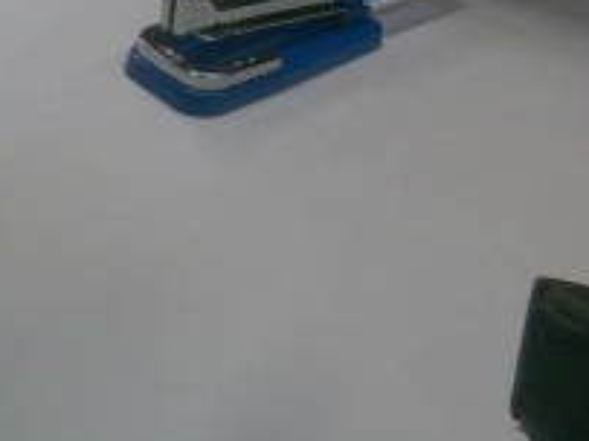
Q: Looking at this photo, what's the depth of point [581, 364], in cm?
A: It's about 8.7 cm away.
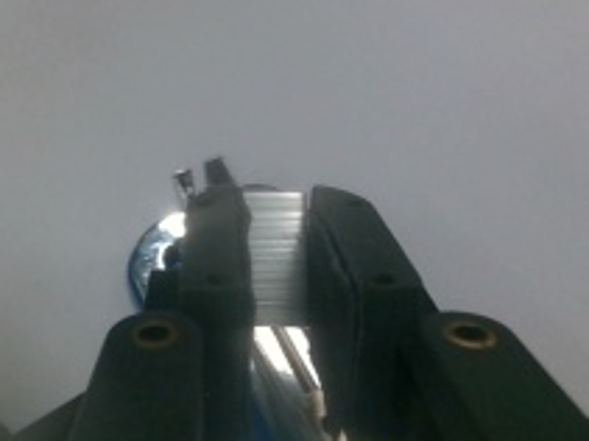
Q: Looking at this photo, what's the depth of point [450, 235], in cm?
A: It's about 19.7 cm away.
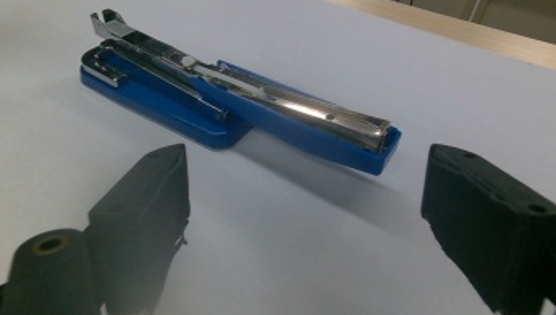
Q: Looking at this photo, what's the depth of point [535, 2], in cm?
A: It's about 114.1 cm away.
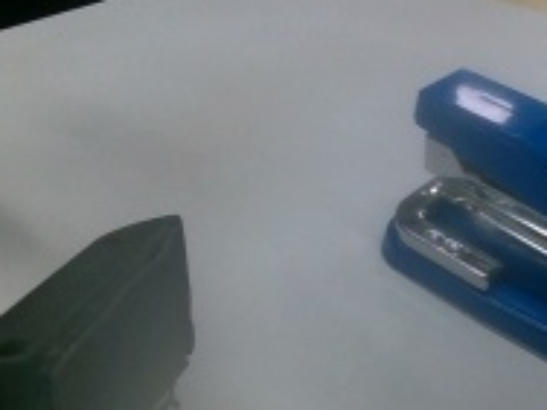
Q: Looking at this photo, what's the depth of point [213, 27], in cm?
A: It's about 41.6 cm away.
